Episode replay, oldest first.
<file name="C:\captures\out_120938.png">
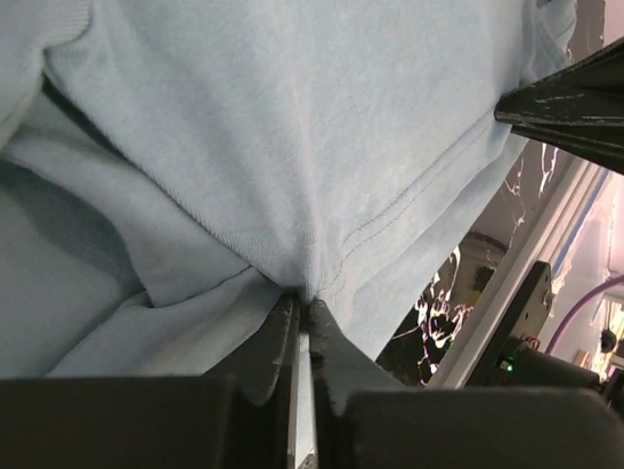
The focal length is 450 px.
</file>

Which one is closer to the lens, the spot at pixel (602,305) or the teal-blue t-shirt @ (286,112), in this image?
The teal-blue t-shirt @ (286,112)
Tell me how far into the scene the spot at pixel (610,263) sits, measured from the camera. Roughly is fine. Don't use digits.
Five hundred ninety-five millimetres
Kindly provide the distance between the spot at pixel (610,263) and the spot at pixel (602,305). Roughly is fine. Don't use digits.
Sixty-six millimetres
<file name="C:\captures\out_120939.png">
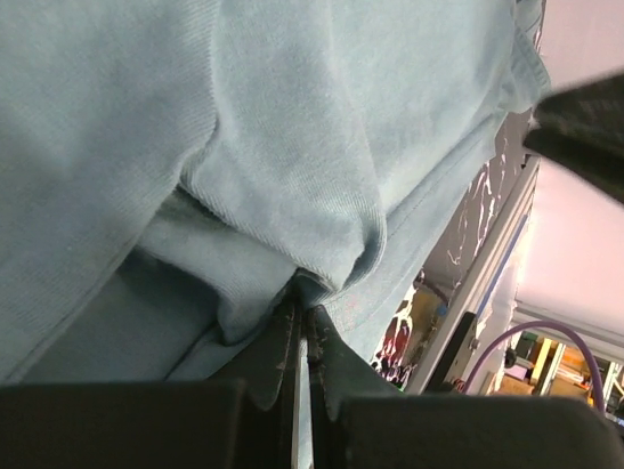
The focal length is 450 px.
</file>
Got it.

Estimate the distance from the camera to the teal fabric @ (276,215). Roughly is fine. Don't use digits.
One hundred twenty millimetres
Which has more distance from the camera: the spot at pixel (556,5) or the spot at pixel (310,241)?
The spot at pixel (556,5)
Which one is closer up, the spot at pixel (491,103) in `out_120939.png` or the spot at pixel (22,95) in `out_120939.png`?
The spot at pixel (22,95) in `out_120939.png`
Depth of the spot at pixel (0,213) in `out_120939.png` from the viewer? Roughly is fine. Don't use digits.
Seventy-one millimetres
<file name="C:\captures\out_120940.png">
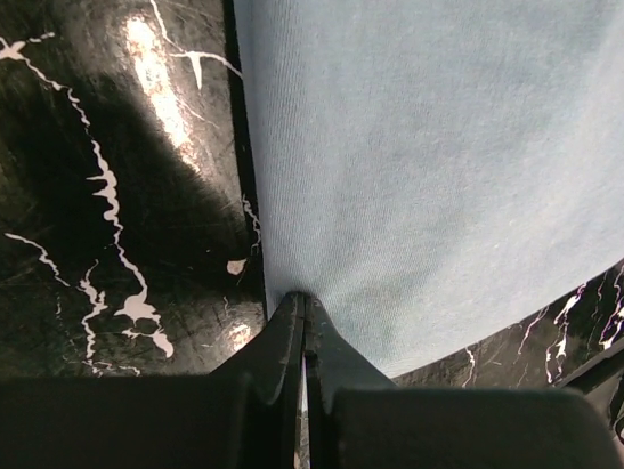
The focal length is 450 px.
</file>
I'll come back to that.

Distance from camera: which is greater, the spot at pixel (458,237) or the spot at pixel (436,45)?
The spot at pixel (458,237)
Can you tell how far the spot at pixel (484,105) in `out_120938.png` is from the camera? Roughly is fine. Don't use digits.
Two hundred sixteen millimetres
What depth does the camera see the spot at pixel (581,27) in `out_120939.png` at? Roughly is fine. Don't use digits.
Three hundred eighty-four millimetres
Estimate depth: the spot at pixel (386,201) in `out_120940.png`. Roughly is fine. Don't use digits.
One hundred thirty-seven millimetres
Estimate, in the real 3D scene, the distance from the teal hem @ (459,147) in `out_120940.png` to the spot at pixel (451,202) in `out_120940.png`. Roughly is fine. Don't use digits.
Eighteen millimetres
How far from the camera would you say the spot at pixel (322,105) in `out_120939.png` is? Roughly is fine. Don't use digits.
One hundred twenty-two millimetres
